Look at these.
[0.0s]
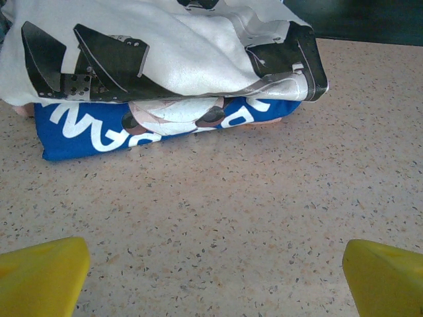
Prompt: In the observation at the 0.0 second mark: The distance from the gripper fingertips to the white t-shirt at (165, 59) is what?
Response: 12.8 centimetres from the fingertips.

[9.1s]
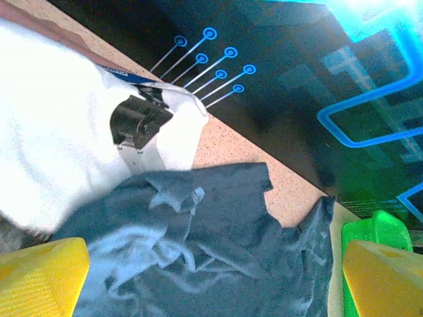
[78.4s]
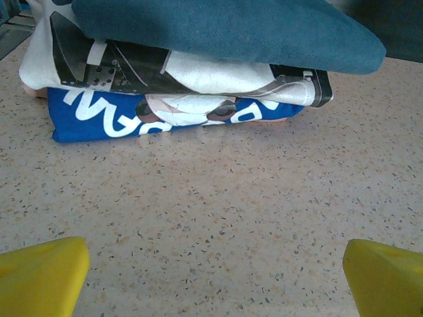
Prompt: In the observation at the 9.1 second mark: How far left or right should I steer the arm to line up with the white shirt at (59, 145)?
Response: About 12.8 centimetres left, I think.

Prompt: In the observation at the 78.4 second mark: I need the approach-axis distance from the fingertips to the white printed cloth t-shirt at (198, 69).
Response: About 11.8 centimetres.

